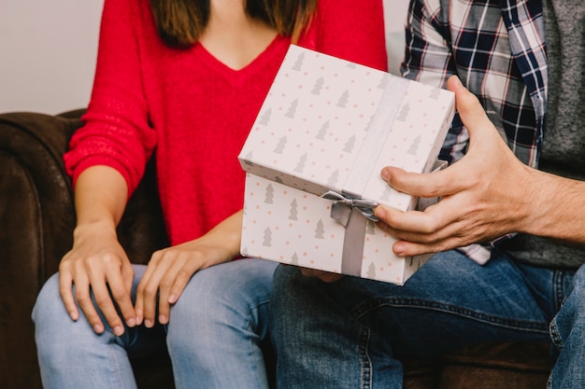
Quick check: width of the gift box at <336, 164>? About 20.9 centimetres
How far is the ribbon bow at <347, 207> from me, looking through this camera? About 112.5 centimetres
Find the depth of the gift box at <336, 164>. About 111.5 centimetres
